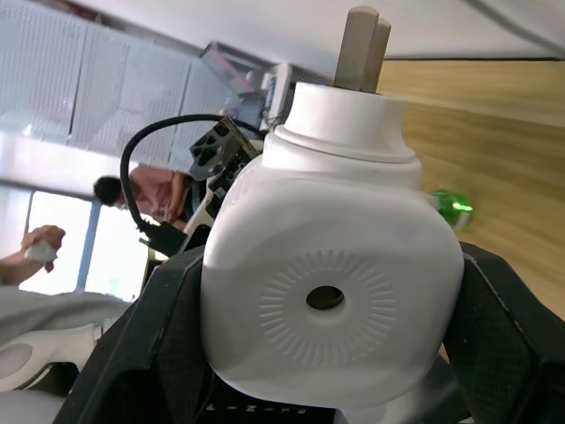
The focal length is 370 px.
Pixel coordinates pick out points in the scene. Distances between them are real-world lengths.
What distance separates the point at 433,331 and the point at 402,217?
1.14 inches

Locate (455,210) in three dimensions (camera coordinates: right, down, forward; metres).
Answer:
(0.172, -0.001, 0.356)

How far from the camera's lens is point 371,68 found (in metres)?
0.080

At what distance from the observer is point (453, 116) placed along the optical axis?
0.403 metres

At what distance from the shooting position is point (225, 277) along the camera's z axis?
0.245ft

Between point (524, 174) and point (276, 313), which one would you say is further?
point (524, 174)

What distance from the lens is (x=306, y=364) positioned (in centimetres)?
8.4

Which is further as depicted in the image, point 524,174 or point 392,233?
point 524,174

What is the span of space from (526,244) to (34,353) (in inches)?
18.01

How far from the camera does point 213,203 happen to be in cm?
23.7

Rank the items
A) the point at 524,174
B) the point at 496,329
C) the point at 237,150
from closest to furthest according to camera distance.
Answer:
the point at 496,329
the point at 237,150
the point at 524,174

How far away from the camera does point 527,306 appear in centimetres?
6.4

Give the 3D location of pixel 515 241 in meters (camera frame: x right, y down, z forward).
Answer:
(0.203, 0.026, 0.310)

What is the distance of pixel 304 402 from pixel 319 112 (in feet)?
0.224

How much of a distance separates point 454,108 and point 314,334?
397 millimetres

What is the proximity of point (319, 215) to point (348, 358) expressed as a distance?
37mm

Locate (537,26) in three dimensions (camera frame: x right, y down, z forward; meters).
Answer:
(0.221, -0.161, 0.309)

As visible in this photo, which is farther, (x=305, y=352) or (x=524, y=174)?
(x=524, y=174)

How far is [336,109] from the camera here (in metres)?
0.073

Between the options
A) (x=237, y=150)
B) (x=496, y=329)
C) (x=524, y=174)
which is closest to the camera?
(x=496, y=329)

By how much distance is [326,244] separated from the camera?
0.073m

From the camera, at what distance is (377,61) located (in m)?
0.080

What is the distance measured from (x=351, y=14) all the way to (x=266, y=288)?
0.060 metres
